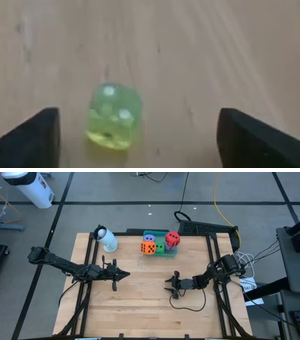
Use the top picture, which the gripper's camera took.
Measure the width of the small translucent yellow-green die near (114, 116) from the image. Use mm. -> Close to 14 millimetres.
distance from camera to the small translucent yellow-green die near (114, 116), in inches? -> Its depth is about 4 inches.
